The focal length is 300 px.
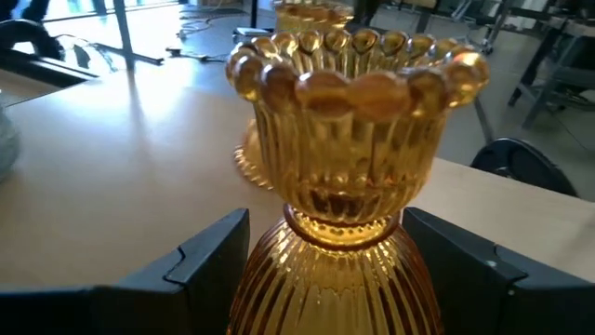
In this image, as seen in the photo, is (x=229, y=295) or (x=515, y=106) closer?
(x=229, y=295)

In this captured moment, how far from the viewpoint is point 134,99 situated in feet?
0.76

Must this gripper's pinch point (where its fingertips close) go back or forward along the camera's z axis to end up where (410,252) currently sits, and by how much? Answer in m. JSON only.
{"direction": "back", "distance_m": 0.030}

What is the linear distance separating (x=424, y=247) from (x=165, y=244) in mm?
107

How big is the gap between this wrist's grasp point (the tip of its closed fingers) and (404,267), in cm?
3.8

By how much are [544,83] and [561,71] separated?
0.801 ft

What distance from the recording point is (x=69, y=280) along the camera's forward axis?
11.4cm

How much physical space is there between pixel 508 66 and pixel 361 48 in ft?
15.98

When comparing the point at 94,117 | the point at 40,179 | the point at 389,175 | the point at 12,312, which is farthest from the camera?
the point at 94,117

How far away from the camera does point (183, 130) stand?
208 millimetres

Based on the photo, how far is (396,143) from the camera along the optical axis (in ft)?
0.19

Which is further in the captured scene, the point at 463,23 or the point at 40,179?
the point at 463,23

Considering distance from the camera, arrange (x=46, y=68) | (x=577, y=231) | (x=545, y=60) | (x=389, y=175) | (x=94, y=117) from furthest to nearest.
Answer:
(x=545, y=60) → (x=46, y=68) → (x=94, y=117) → (x=577, y=231) → (x=389, y=175)

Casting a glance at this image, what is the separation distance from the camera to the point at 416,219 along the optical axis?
0.10 metres

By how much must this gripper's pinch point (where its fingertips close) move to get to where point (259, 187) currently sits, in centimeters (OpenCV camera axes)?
(-3.6, -0.8, 6.2)

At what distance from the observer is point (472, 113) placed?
2.89 meters

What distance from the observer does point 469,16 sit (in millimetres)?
4191

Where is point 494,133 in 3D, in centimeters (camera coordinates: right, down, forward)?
(160.8, -29.4, 252.8)

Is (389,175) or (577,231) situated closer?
(389,175)

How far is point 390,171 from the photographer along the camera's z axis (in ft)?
0.20

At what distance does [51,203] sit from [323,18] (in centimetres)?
15.5

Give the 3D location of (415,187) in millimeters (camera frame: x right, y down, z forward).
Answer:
(25, 4, 69)

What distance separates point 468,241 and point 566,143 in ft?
10.92

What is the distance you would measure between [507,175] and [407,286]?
0.794 feet

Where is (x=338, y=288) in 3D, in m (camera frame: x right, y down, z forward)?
(0.008, 0.028, 0.071)

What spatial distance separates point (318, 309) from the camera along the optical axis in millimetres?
71

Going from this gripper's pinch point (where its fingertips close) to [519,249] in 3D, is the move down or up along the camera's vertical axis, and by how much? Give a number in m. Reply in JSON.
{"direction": "down", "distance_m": 0.025}
